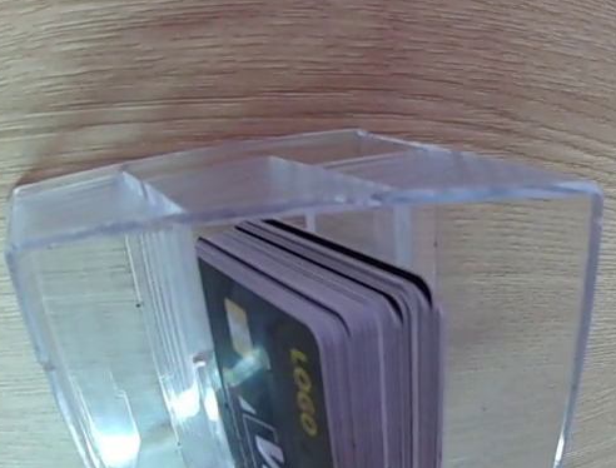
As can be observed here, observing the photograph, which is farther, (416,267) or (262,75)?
(416,267)

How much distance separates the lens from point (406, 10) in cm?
12.5

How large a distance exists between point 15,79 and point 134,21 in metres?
0.033

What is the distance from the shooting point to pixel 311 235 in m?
0.101

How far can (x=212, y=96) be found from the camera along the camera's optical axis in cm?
12.3

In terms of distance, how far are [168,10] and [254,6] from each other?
0.021 metres

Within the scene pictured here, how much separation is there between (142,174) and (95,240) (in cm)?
2.1

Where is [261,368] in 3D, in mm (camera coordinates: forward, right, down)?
(90, -8, 23)

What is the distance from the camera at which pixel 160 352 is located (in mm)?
138

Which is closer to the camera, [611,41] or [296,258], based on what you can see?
[296,258]

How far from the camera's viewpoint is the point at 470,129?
0.451ft

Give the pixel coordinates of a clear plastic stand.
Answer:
(493,304)

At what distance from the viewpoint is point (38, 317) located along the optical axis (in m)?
0.129

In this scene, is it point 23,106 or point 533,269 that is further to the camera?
point 533,269

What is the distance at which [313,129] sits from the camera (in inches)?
5.12

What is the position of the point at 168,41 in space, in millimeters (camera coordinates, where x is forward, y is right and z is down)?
(117, -34, -46)

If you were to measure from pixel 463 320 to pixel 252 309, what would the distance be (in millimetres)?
88

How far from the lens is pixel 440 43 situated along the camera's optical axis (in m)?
0.129
